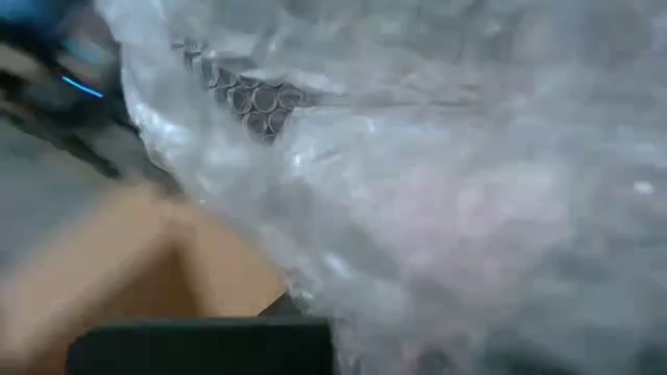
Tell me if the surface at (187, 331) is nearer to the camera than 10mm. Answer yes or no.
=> no
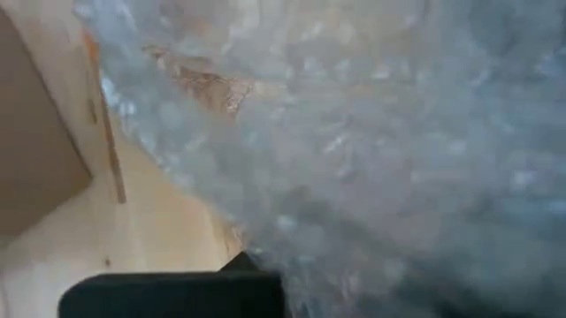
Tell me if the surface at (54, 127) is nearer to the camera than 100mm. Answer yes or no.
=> no
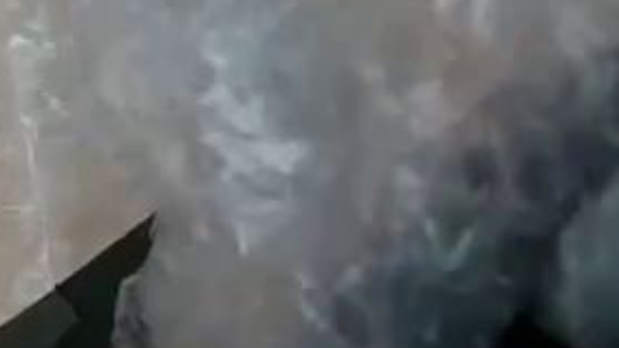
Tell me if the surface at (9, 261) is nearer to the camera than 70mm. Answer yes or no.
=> no
